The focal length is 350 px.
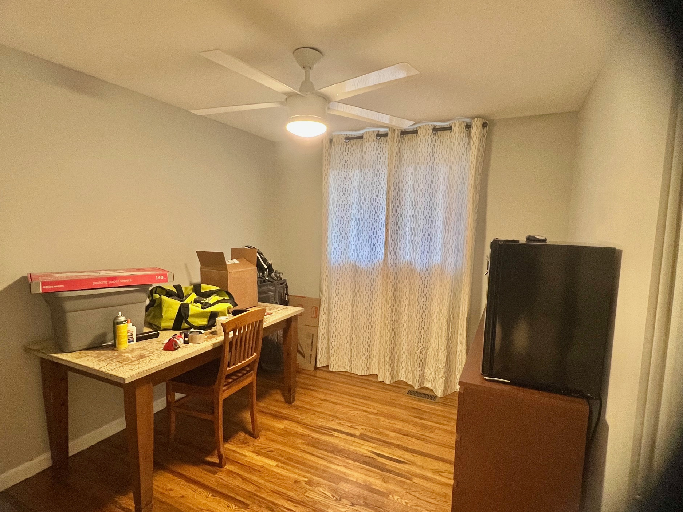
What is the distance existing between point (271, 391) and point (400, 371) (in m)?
1.18

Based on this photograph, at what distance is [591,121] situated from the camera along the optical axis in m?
2.08

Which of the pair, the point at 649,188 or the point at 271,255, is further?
the point at 271,255

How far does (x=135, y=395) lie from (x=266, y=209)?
2433mm

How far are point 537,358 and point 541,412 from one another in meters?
0.20

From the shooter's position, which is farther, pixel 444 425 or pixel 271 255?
pixel 271 255

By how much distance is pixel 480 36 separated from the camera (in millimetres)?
1605

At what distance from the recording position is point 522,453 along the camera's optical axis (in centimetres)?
138

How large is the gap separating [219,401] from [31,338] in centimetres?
108

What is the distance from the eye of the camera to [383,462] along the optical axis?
2.11m

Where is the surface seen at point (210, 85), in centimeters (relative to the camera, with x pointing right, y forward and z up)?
(-83, 220, 108)

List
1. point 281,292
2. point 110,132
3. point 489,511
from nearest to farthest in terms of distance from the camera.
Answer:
point 489,511 < point 110,132 < point 281,292

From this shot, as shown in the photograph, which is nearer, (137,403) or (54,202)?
(137,403)

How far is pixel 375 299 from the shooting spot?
3276 millimetres

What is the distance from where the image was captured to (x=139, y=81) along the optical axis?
2.15 meters

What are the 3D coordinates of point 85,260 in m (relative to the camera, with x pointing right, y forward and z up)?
(-1.57, 2.10, -0.03)

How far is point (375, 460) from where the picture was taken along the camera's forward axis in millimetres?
2137

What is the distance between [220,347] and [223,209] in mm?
1438

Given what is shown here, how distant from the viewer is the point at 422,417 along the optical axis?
2.67m

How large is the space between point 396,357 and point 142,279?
7.41 feet

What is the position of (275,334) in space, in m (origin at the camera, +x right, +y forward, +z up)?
(-0.63, 3.33, -0.76)

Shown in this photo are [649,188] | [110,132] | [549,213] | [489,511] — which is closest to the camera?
[649,188]

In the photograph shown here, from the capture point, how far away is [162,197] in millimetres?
2563
